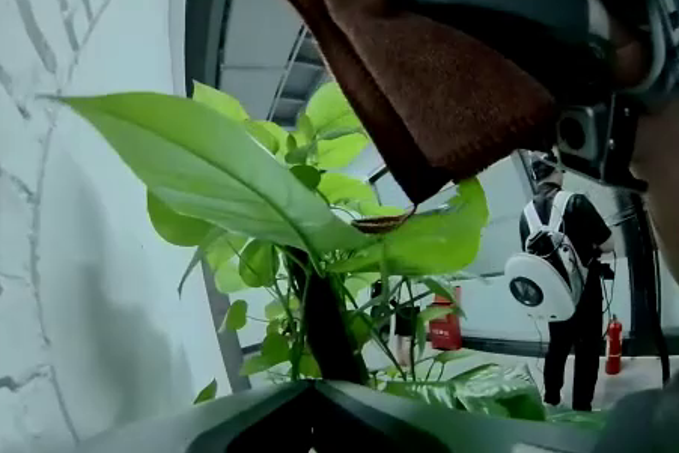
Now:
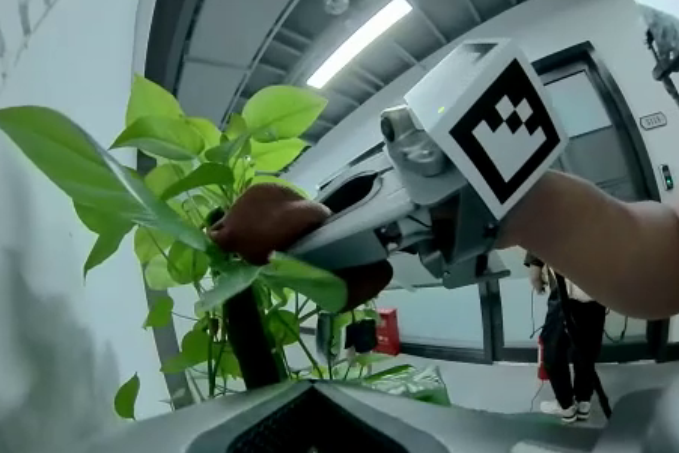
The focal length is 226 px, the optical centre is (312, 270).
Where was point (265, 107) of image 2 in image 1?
[328, 105]
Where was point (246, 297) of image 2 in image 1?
[324, 296]
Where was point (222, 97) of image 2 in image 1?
[264, 100]
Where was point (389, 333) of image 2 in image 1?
[449, 327]
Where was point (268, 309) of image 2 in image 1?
[349, 308]
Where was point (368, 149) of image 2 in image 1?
hidden
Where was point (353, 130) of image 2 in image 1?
hidden
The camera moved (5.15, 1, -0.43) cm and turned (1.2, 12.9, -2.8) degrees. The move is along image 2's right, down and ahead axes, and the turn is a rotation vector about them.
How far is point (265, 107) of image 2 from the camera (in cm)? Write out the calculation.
Same point in image 1: (328, 105)
Lens distortion: too large to triangulate
Depth ≈ 36.4 cm
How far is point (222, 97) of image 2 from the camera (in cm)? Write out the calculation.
Same point in image 1: (264, 100)
Lens distortion: too large to triangulate
Depth ≈ 182.7 cm
